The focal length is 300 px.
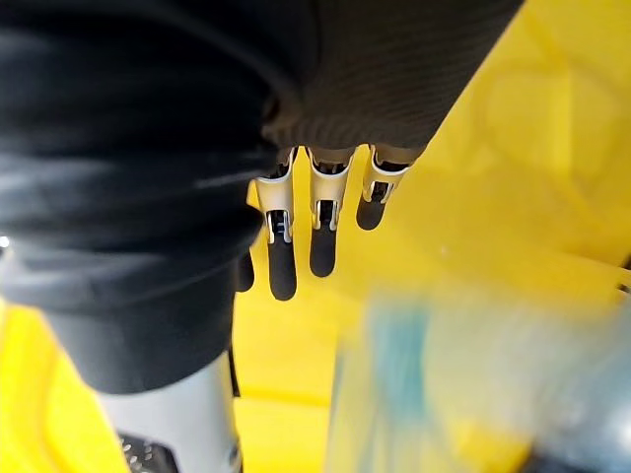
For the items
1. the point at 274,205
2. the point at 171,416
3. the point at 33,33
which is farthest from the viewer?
the point at 274,205

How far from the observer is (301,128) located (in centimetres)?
6.5

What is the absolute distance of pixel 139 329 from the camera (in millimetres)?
50

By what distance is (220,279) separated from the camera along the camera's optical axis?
0.06 metres

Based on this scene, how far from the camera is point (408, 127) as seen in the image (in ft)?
0.24

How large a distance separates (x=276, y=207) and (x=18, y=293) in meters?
0.09

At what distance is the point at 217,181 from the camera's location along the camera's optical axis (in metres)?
0.05

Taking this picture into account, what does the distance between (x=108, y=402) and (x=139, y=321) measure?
1.9 centimetres

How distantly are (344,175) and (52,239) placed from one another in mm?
101

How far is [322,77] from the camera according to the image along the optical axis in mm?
50

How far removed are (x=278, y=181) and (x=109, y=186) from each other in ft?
0.27

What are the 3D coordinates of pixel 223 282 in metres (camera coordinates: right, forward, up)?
(-0.016, 0.057, -0.007)

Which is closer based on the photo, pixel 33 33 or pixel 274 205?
pixel 33 33

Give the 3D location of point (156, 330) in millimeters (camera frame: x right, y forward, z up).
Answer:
(-26, 51, -14)

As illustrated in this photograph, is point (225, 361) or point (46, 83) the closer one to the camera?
point (46, 83)

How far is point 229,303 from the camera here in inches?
2.40

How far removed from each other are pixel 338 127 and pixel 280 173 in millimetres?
49

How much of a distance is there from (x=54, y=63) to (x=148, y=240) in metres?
0.02

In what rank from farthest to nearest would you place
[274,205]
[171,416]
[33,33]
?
1. [274,205]
2. [171,416]
3. [33,33]

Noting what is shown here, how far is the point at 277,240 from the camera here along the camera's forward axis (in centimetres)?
14.1

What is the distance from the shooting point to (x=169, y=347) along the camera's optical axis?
53 millimetres

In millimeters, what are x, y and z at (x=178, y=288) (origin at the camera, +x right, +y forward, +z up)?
(-21, 50, -7)
